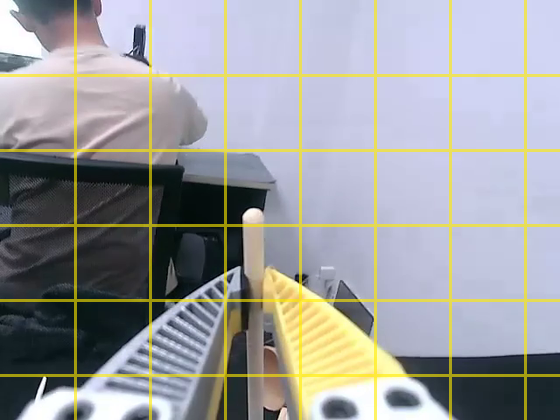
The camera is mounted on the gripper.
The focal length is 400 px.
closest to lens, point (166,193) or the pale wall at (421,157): point (166,193)
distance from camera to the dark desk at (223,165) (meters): 1.41
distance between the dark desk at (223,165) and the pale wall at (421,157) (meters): 0.67
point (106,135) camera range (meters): 0.64
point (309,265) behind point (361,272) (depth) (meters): 0.44
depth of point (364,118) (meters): 1.34
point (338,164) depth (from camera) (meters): 1.53
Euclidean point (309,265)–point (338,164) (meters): 0.51
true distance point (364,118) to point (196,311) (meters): 1.32
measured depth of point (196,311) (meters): 0.10
